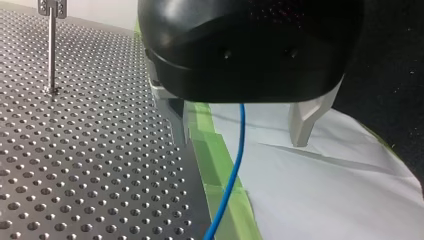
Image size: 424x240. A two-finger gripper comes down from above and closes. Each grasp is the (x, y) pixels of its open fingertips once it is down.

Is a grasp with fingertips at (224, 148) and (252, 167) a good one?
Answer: Yes

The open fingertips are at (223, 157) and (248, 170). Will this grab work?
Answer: Yes

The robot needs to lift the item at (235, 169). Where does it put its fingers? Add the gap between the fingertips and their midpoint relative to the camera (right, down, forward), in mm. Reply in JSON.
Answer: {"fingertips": [[227, 154], [247, 161]], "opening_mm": 29, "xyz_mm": [30, 39, 409]}

